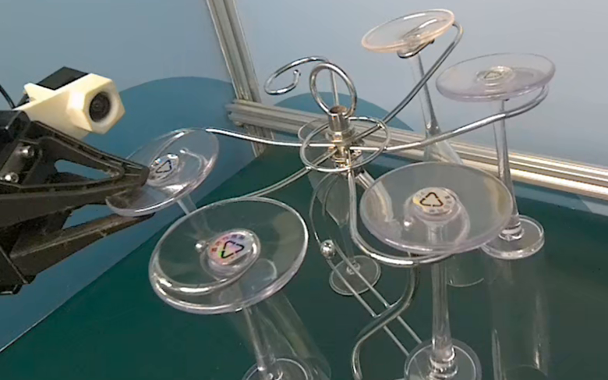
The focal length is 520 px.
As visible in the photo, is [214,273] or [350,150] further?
[350,150]

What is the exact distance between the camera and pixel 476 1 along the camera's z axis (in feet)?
2.14

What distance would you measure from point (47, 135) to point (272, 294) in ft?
0.63

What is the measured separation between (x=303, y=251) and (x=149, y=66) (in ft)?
2.51

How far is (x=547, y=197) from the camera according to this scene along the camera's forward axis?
2.337 ft

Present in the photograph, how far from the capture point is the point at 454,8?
0.68 m

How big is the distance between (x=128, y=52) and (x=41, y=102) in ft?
1.90

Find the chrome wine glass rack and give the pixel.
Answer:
[338, 140]

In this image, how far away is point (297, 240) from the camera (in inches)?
10.00

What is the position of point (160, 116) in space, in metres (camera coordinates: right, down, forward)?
(-0.234, -0.123, 0.972)

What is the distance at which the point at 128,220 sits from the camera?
13.58 inches

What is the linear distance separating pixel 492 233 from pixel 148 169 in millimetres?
218

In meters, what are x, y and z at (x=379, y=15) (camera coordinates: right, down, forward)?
(0.117, -0.248, 0.769)

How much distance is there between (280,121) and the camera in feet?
3.25

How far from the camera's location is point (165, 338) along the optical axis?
727 mm

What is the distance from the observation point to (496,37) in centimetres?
65.9
